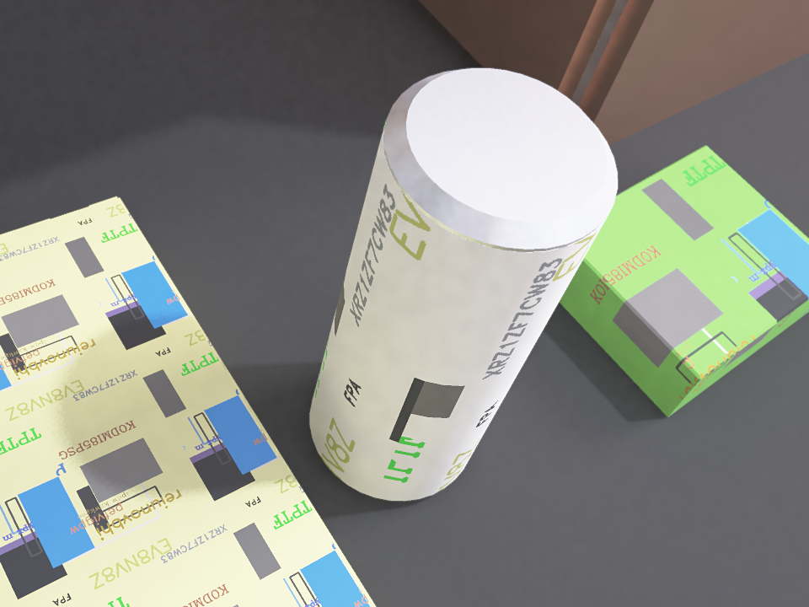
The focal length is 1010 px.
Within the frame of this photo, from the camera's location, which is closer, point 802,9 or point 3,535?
point 3,535

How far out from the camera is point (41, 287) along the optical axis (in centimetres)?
29.4

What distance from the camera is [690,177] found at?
0.383m

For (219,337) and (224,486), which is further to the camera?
(219,337)

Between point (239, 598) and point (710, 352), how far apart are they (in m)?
0.175

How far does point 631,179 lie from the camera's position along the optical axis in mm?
415

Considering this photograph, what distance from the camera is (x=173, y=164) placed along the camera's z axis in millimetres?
370

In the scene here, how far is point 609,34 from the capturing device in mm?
385

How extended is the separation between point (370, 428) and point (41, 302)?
103mm

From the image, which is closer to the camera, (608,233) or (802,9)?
(608,233)

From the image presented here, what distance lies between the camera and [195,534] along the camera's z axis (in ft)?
0.858

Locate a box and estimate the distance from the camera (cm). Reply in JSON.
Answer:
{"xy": [689, 278], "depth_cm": 35.3}

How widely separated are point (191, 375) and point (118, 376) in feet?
0.066

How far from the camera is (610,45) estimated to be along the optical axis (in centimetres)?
37.4

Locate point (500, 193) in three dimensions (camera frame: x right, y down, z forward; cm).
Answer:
(2.0, -2.3, 20.9)

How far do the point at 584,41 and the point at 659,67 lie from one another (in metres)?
0.041

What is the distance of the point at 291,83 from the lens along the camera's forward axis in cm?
40.7

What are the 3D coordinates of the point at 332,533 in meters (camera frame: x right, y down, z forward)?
(-0.022, 0.069, 0.301)
